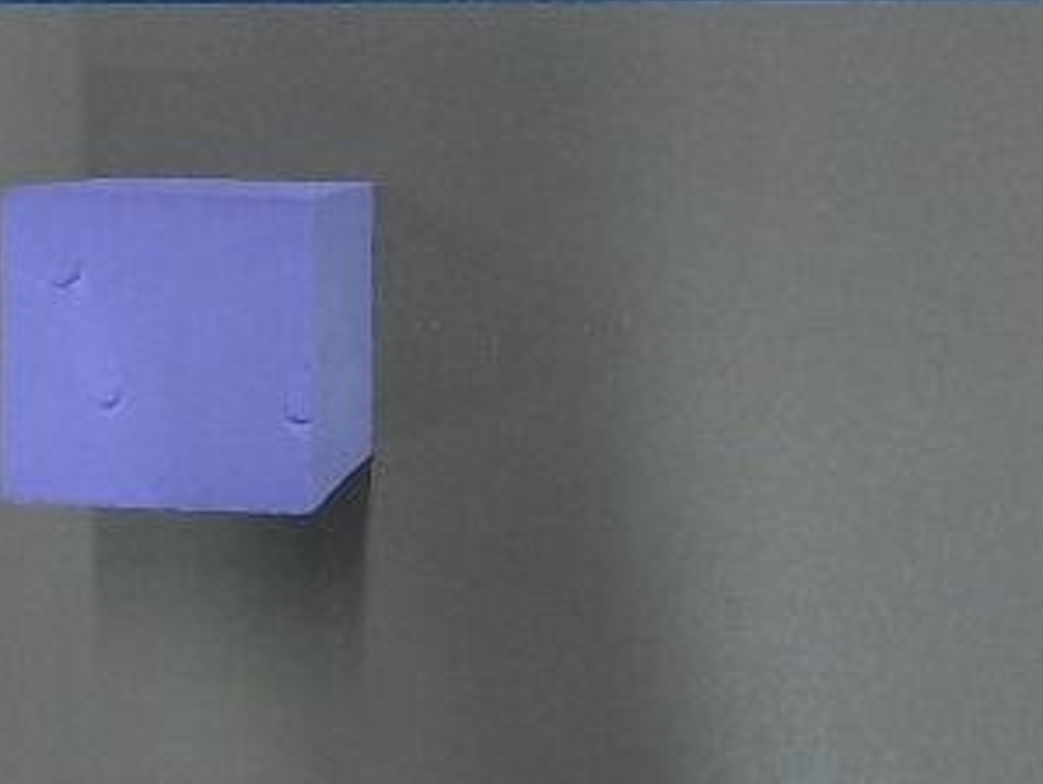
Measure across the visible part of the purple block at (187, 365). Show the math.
Physical size ≈ 6.2 cm
Endpoints: (187, 180), (187, 509)
Size in the image = 509 - 180 = 329 px
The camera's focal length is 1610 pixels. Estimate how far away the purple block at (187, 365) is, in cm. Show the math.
Depth = focal length · physical size / size in the image = 1610 · 6.2 / 329 = 30.3 cm
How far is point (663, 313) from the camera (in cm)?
35.0
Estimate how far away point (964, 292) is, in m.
0.34
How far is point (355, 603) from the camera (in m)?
0.36
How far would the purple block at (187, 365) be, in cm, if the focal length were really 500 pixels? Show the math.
Depth = focal length · physical size / size in the image = 500 · 6.2 / 329 = 9.4 cm
